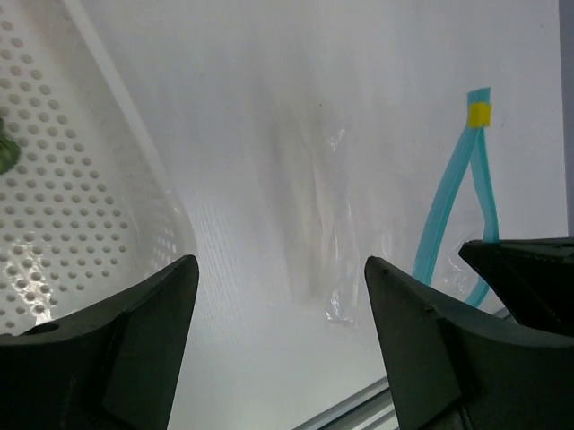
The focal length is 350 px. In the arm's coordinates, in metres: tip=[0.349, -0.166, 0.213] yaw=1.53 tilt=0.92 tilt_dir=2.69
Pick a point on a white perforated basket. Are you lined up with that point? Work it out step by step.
White perforated basket: at (94, 219)
Going straight down, the gripper lands at: (186, 229)
Offset right in the picture ≈ -0.075 m
Offset up in the picture ≈ 0.011 m
Picture right, in the arm's axes = (cos(yaw), sin(yaw)) = (cos(1.53), sin(1.53)) = (0.041, 0.999)
Picture up, in the arm's axes = (-sin(yaw), cos(yaw)) = (-0.999, 0.041)
Move = offset right * picture right + offset up * picture up = -0.075 * (0.041, 0.999) + 0.011 * (-0.999, 0.041) = (-0.014, -0.074) m
New position = tip + move = (0.349, -0.166) + (-0.014, -0.074) = (0.335, -0.240) m
Length of the move = sqrt((-0.014)^2 + (-0.074)^2) = 0.075 m
Lined up (within 0.02 m)? 0.075 >= 0.02, so no
